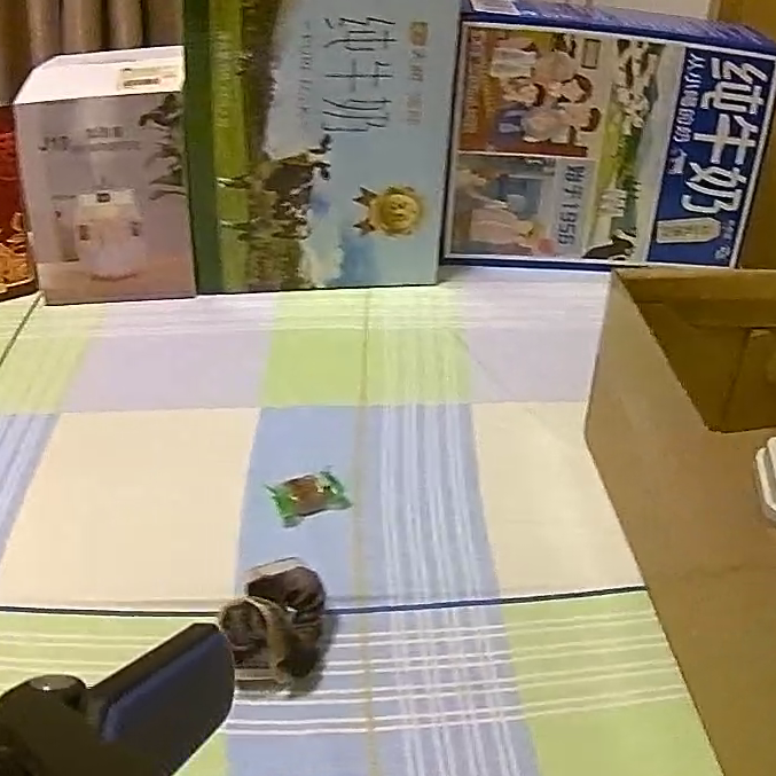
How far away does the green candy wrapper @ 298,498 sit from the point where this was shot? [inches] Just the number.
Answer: 20.1
